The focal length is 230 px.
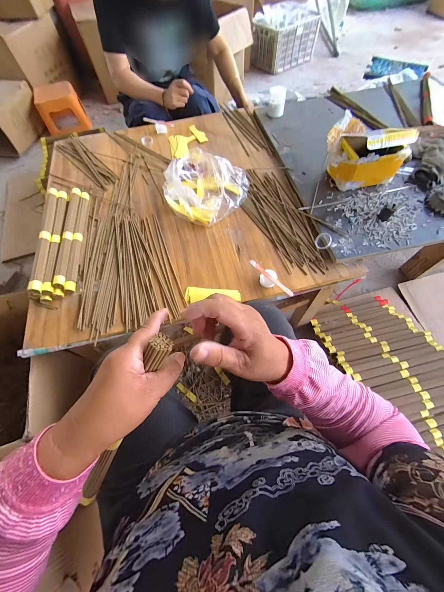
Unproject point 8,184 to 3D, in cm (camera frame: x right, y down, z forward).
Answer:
(-121.6, -63.9, 132.7)

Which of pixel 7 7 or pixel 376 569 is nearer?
pixel 376 569

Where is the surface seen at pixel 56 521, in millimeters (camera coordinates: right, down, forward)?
(-133, 181, 186)

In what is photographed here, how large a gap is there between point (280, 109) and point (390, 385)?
3.091ft

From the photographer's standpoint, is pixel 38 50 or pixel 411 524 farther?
pixel 38 50

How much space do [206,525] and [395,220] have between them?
69.3 centimetres

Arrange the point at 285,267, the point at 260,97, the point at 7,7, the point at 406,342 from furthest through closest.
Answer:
the point at 7,7
the point at 260,97
the point at 406,342
the point at 285,267

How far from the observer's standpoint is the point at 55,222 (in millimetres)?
585

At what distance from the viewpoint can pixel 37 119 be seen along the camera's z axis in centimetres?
150.7

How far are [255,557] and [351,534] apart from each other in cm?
6.9

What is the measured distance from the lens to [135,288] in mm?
534

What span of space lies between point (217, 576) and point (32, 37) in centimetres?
242.9

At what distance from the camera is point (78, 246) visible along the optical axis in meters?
0.58

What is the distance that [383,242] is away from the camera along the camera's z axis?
0.54 metres

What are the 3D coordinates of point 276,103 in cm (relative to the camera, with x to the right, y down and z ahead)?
(18.0, -64.0, 77.3)

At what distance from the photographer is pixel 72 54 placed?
5.253ft

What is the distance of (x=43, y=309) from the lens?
517 millimetres

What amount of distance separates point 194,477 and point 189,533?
0.174 feet

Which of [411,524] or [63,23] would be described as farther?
[63,23]

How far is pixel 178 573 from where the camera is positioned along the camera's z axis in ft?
0.53

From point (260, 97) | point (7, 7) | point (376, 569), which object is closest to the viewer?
point (376, 569)

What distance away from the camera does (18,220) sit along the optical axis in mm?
1207

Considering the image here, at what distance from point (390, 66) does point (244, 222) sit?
1.57 m
